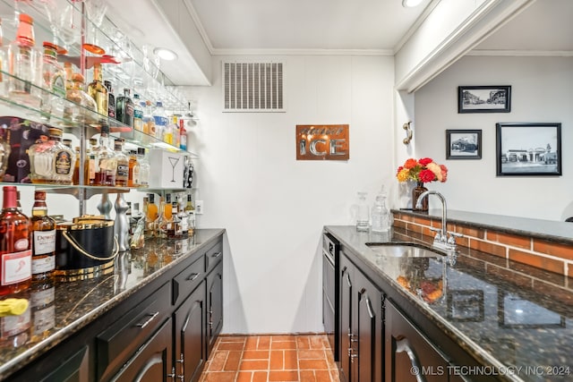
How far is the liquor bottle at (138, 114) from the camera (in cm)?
161.1
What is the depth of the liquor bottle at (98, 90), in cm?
124.3
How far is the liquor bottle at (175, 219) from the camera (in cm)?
200.6
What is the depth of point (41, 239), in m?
0.925
